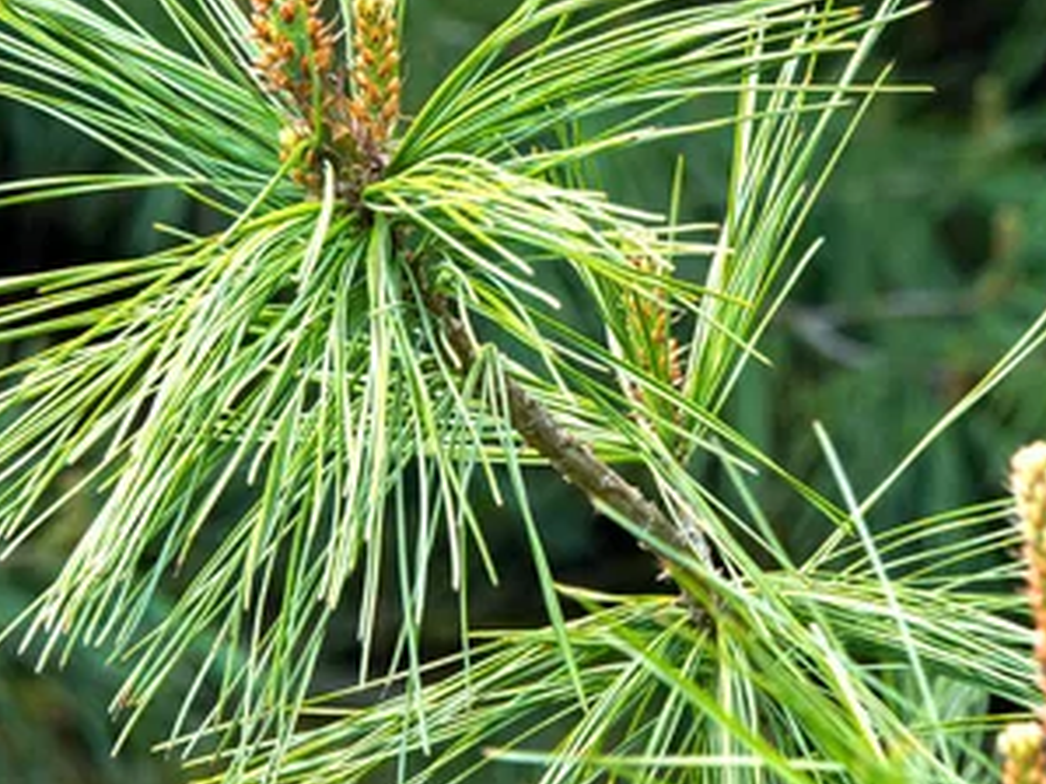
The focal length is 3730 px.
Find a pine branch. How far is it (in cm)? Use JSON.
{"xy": [592, 470], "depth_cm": 57.5}
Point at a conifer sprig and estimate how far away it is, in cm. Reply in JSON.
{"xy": [330, 239], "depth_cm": 58.2}
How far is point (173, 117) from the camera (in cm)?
59.0
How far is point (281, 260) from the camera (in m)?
0.574
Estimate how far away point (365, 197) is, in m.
0.578
